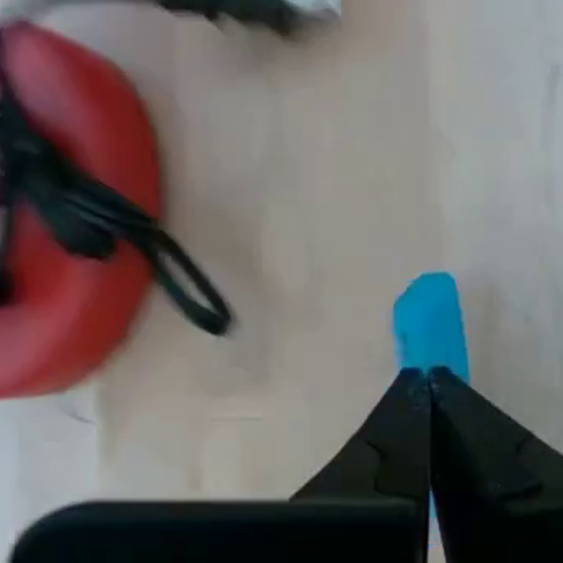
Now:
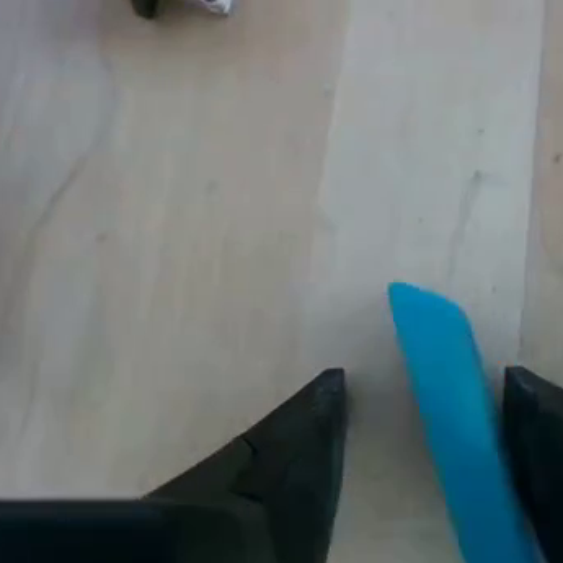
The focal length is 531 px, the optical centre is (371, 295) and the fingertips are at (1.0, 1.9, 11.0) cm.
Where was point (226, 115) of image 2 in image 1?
[356, 92]
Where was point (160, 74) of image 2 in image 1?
[305, 76]
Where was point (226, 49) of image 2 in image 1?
[345, 46]
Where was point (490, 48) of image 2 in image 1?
out of view
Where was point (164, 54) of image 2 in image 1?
[303, 63]
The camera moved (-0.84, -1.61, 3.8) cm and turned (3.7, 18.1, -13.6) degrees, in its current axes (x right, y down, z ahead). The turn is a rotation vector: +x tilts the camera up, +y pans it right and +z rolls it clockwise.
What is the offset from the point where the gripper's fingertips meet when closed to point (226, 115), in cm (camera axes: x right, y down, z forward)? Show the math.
Same point in image 1: (356, 92)
Lens distortion: small, but there's too little parallax to triangulate reliably
Estimated depth ≈ 11.4 cm
Right of the camera = (x − centre x) × depth ÷ focal length = (226 − 371) × 11.4 ÷ 531 = -3.1 cm
Down from the camera = (y − centre y) × depth ÷ focal length = (115 − 295) × 11.4 ÷ 531 = -3.9 cm
From the fingertips = (right, down, depth) − fingertips = (-3.1, -3.9, 11.4) − (1.0, 1.9, 11.0) = (-4.1, -5.8, 0.4) cm
If I closed now, would that point be between the fingertips? no
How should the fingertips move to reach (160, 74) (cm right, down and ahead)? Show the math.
Same point in image 1: (305, 76)
Lens distortion: small, but there's too little parallax to triangulate reliably
Estimated depth ≈ 11.6 cm
Right of the camera = (x − centre x) × depth ÷ focal length = (160 − 371) × 11.6 ÷ 531 = -4.6 cm
Down from the camera = (y − centre y) × depth ÷ focal length = (74 − 295) × 11.6 ÷ 531 = -4.8 cm
From the fingertips = (right, down, depth) − fingertips = (-4.6, -4.8, 11.6) − (1.0, 1.9, 11.0) = (-5.6, -6.7, 0.6) cm
If I closed now, would that point be between the fingertips? no
